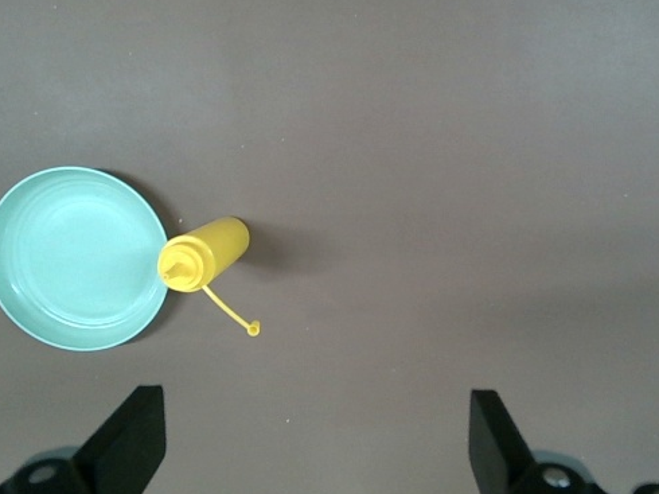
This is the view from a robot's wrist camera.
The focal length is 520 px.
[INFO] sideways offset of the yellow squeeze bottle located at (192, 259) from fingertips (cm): 12 to the left
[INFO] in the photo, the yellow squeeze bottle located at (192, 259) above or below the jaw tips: above
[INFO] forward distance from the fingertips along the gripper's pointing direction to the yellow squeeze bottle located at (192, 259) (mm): 251
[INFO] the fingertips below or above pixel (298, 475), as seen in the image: above
